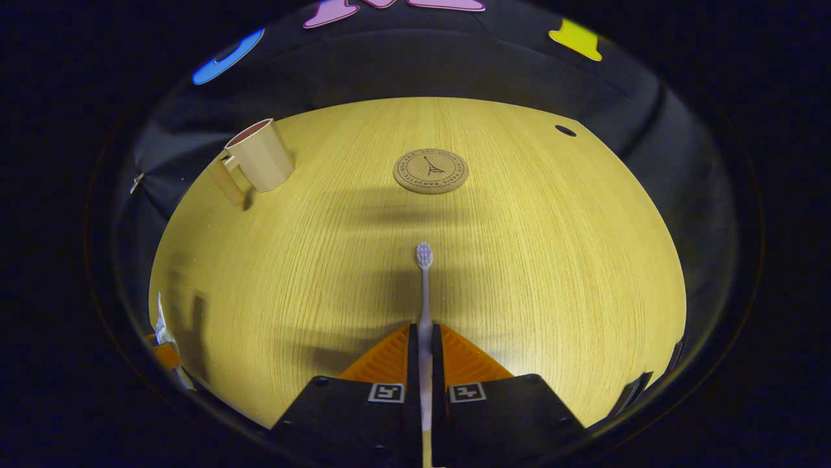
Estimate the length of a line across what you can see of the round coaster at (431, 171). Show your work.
True span ≈ 8.9 cm
Edge pixels: (393, 171), (469, 171)
Span in the image = 469 − 393 = 76 px
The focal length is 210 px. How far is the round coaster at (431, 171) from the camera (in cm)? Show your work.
Depth = focal length × true span / span in the image = 210 × 8.9 / 76 = 24.6 cm
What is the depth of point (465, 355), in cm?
9.9
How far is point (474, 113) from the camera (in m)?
0.34
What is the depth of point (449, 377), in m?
0.08
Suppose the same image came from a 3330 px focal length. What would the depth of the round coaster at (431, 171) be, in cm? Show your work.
Depth = focal length × true span / span in the image = 3330 × 8.9 / 76 = 390.0 cm
